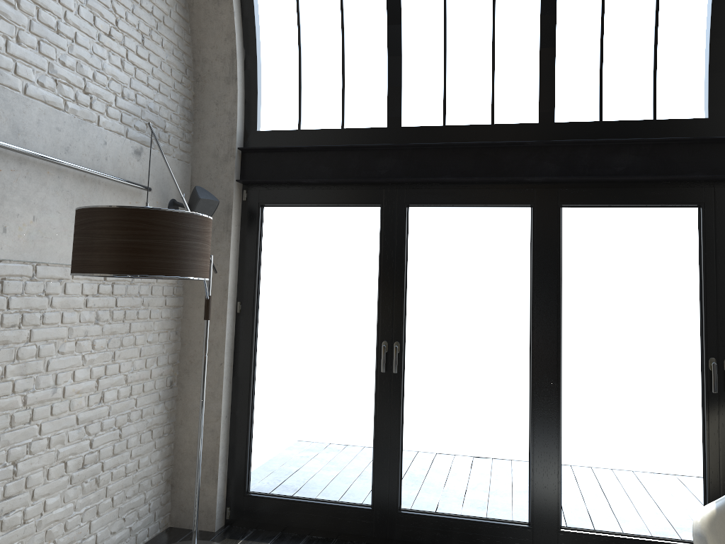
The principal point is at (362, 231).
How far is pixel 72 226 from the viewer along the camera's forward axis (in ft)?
10.8

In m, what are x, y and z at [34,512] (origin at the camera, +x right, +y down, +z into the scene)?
(-1.60, 1.37, 3.05)

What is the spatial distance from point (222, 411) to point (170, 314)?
756 millimetres

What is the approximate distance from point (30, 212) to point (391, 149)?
2255mm

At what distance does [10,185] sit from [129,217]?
0.88 m

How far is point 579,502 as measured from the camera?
200 inches

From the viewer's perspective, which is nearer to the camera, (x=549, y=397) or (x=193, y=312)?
(x=549, y=397)

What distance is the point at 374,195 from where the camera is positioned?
4.34 metres

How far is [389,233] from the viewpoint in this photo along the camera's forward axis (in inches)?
169

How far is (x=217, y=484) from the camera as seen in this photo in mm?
4238

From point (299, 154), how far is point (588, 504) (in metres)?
3.61

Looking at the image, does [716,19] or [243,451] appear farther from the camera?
[243,451]

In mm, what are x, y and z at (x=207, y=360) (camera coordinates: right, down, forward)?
(-1073, 894, 4347)

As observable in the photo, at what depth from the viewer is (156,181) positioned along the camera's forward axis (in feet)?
13.4

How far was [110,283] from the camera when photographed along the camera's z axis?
3.63m

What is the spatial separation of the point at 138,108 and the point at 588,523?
4.28 metres

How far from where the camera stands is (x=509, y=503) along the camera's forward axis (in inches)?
197

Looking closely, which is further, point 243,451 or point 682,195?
point 243,451

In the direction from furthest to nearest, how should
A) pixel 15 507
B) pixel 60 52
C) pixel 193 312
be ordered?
1. pixel 193 312
2. pixel 60 52
3. pixel 15 507

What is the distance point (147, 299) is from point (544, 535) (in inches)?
113

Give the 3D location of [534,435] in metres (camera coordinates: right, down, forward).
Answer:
(1.08, 1.28, 3.94)

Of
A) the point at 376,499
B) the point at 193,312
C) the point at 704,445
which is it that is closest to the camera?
the point at 704,445

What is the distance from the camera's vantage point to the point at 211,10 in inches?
175
